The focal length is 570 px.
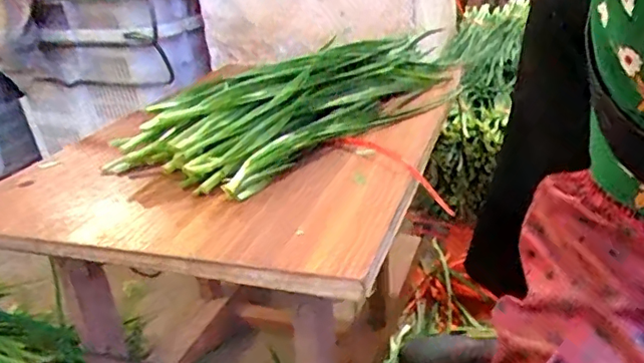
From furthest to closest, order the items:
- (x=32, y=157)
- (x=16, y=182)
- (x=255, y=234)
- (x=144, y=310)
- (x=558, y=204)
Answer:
(x=32, y=157)
(x=144, y=310)
(x=16, y=182)
(x=255, y=234)
(x=558, y=204)

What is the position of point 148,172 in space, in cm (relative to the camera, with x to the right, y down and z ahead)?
(-16.3, -0.8, 53.2)

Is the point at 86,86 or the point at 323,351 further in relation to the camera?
the point at 86,86

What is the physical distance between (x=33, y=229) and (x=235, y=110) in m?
0.196

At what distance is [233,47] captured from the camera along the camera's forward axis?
3.340ft

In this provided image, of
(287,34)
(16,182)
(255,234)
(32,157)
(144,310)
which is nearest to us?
(255,234)

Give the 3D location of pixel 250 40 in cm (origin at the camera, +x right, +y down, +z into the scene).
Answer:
(-12.9, -25.3, 101.5)

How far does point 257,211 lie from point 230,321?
34.2cm

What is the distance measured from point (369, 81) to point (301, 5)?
1.108 feet

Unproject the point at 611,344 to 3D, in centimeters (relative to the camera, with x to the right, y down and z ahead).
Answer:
(15.1, 8.5, 29.5)

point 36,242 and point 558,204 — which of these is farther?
point 36,242

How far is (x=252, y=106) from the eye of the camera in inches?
20.99

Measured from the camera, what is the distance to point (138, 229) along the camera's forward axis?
0.430 m

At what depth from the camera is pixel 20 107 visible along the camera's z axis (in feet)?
3.929

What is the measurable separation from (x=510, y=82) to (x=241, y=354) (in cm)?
72.8

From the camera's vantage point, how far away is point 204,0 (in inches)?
40.19

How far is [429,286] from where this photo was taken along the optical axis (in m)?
0.789

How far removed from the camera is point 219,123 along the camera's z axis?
51.2cm

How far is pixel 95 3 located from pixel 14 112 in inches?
16.06

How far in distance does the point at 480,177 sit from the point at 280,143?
0.500 metres

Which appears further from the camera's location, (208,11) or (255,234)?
(208,11)

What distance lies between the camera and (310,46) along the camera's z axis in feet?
3.074

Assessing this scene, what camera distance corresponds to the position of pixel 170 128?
51.0 cm
